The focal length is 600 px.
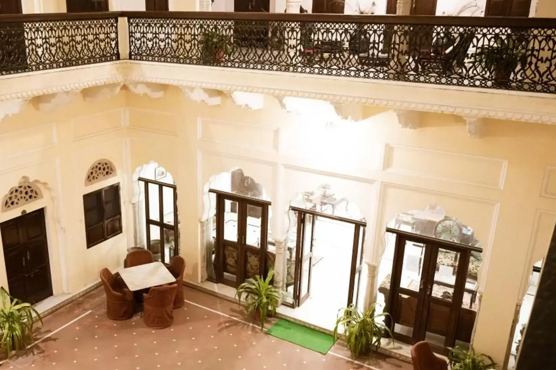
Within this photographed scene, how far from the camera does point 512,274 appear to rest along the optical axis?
9085mm

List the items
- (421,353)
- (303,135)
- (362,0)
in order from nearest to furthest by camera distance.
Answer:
(421,353), (303,135), (362,0)

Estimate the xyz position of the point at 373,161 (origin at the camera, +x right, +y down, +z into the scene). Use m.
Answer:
(1.48, -0.36, 9.68)

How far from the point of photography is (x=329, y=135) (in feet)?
32.7

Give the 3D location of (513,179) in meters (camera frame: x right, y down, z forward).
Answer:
(3.22, -0.07, 8.79)

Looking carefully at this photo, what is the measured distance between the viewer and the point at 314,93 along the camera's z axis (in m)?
9.14

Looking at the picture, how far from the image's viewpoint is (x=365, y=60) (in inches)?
347

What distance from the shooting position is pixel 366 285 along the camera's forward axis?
33.4 feet

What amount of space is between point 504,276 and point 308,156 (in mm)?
3463

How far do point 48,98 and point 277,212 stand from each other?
437 centimetres

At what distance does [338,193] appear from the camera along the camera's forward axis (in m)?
10.2

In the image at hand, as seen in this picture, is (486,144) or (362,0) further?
(362,0)

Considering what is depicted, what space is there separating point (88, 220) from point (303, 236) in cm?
416

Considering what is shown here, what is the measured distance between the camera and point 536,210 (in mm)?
8728

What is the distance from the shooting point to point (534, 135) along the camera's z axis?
8.55 meters

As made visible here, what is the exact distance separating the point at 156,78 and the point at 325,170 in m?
3.34

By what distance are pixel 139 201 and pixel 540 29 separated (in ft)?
25.8

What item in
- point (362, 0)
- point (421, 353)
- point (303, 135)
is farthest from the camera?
point (362, 0)

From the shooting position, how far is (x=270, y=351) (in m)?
9.79

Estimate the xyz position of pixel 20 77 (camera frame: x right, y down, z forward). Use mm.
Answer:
(-3827, -1599, 8574)

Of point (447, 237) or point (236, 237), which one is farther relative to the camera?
point (236, 237)

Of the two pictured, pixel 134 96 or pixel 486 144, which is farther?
pixel 134 96

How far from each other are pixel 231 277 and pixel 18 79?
5.55 meters
